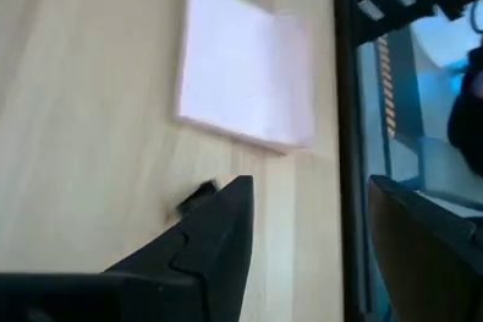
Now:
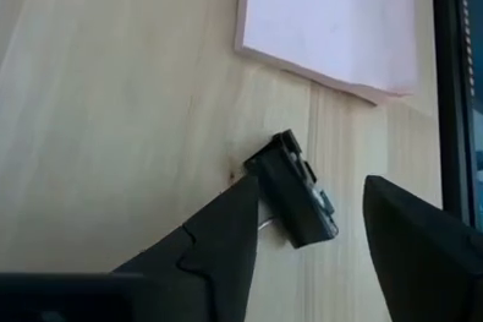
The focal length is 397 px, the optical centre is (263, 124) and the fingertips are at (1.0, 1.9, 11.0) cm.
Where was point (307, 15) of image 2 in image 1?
[229, 87]
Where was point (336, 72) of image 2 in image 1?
[252, 131]
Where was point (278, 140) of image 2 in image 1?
[204, 188]
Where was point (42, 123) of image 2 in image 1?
[25, 181]
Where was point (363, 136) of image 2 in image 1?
[275, 181]
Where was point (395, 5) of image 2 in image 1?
[298, 76]
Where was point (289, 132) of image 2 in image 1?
[213, 181]
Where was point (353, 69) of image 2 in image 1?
[265, 127]
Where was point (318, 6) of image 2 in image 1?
[238, 80]
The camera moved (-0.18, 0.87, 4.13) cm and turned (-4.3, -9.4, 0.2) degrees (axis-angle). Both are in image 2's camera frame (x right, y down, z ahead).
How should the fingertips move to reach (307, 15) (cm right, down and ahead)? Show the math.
Same point in image 1: (229, 87)
Lens distortion: small
With the camera's turn undone = (229, 87) rotated by (4.3, 9.4, -0.2) degrees = (294, 57)
Disparity in y = 57 - 15 = 42 px
Pixels from centre = 57 - 124 = -67 px
Depth = (focal length * move down - pixels from centre * move ahead) / disparity = (397 * 0.87 - (-67) * 4.13) / 42 = (345.39 - (-276.71)) / 42 = 622.1 / 42 = 14.8 cm
Right of the camera = (x - centre x) * depth / focal length = (307 - 263) * 14.8 / 397 = 1.6 cm
Down from the camera = (y - centre y) * depth / focal length = (15 - 124) * 14.8 / 397 = -4.1 cm
From the fingertips = (right, down, depth) - fingertips = (1.6, -4.1, 14.8) - (1.0, 1.9, 11.0) = (0.6, -6.0, 3.8) cm
Between the fingers? no
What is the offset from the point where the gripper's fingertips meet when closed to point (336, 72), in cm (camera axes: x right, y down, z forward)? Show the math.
Same point in image 1: (252, 131)
Lens distortion: small
With the camera's turn undone = (252, 131) rotated by (4.3, 9.4, -0.2) degrees = (318, 101)
Disparity in y = 101 - 72 = 29 px
Pixels from centre = 101 - 124 = -23 px
Depth = (focal length * move down - pixels from centre * move ahead) / disparity = (397 * 0.87 - (-23) * 4.13) / 29 = (345.39 - (-94.99)) / 29 = 440.38 / 29 = 15.2 cm
Right of the camera = (x - centre x) * depth / focal length = (336 - 263) * 15.2 / 397 = 2.8 cm
Down from the camera = (y - centre y) * depth / focal length = (72 - 124) * 15.2 / 397 = -2.0 cm
From the fingertips = (right, down, depth) - fingertips = (2.8, -2.0, 15.2) - (1.0, 1.9, 11.0) = (1.8, -3.9, 4.2) cm
Between the fingers? no
